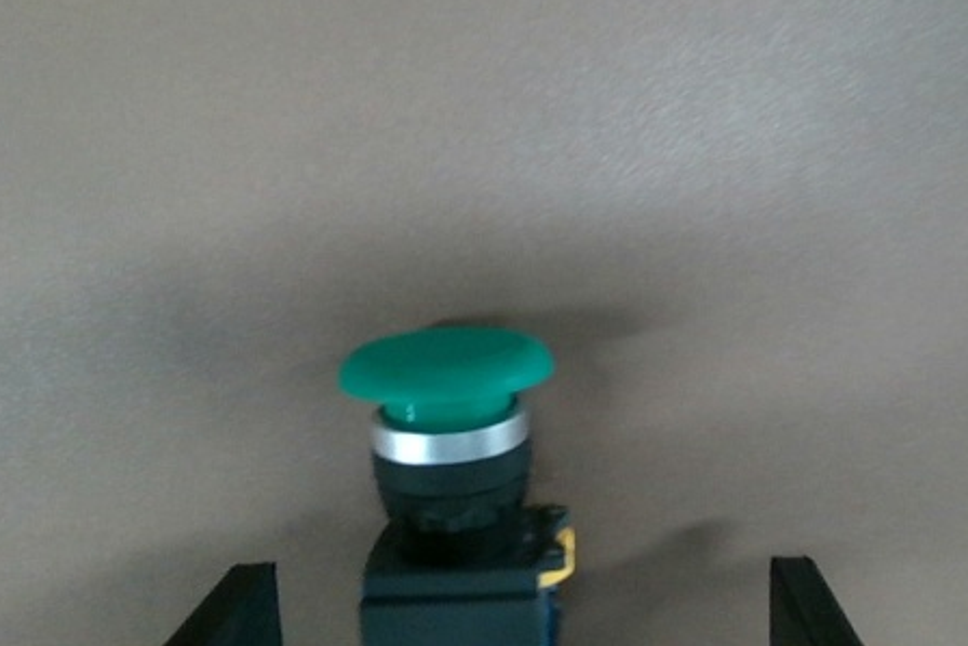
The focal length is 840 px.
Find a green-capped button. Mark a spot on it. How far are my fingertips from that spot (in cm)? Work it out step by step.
Where the fingertips would meet: at (524, 575), depth: about 16.4 cm
Green-capped button: at (448, 377), depth: about 14.9 cm
Ahead = object depth - fingertip depth = 14.9 - 16.4 = -1.5 cm
Right of the fingertips: about -1.3 cm
Down from the fingertips: about -4.1 cm
Straight-line distance = sqrt(ahead^2 + right^2 + down^2) = sqrt((-1.5)^2 + (-1.3)^2 + (-4.1)^2) = 4.6 cm
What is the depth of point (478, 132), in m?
0.17
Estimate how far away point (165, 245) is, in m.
0.17
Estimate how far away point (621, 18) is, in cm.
16.5
